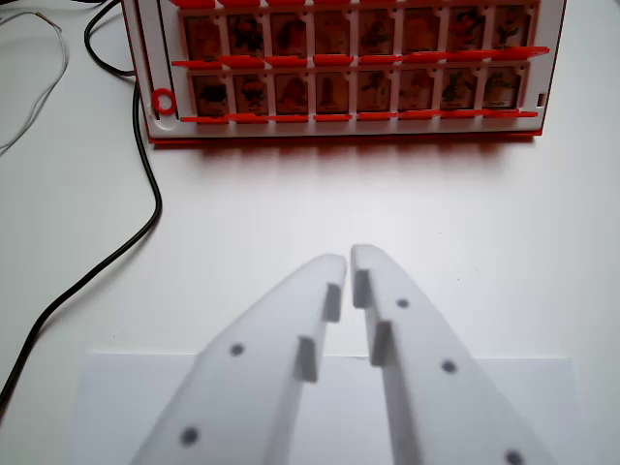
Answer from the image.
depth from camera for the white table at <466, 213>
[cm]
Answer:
That's 24.3 cm.
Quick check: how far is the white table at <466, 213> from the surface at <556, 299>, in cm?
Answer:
That's roughly 7.7 cm.
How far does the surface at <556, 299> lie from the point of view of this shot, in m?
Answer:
Roughly 0.215 m.
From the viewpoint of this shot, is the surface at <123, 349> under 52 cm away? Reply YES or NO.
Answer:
YES
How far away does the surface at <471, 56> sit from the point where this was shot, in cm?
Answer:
Somewhere near 23.7 cm.
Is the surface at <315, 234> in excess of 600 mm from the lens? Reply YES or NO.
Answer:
NO
